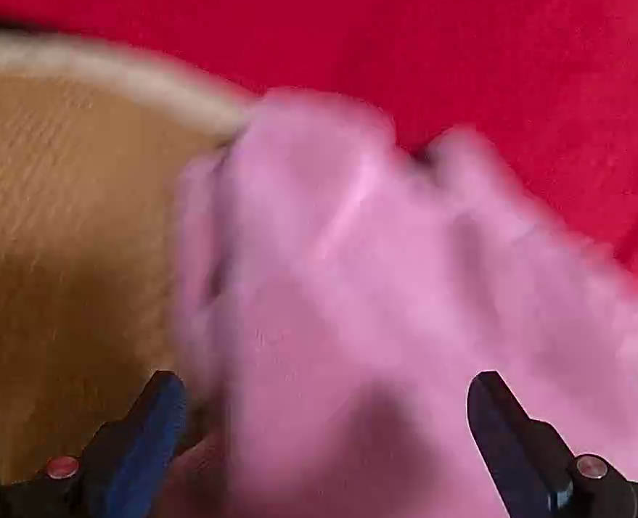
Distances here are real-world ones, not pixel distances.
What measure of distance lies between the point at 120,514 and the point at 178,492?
94 millimetres

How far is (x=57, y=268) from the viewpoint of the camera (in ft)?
0.61

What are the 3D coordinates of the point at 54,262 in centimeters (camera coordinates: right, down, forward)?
(-12.7, 0.2, 18.8)

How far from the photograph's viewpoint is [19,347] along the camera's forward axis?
0.16 meters

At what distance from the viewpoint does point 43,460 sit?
0.14 m

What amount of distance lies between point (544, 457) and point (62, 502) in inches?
3.94

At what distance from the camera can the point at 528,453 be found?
86 millimetres

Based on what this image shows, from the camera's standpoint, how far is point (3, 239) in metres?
0.18

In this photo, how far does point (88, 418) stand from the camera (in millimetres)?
157

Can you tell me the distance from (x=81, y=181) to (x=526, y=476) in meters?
0.25

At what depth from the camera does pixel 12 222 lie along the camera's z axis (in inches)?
7.32

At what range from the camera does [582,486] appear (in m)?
0.07

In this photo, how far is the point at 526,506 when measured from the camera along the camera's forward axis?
3.16 inches

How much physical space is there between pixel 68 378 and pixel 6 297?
0.157ft

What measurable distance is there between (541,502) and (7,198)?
254 mm

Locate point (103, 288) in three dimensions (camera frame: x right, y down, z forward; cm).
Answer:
(-10.2, 1.4, 19.4)

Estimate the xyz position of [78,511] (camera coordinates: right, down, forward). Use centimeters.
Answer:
(-4.4, 4.6, 6.4)
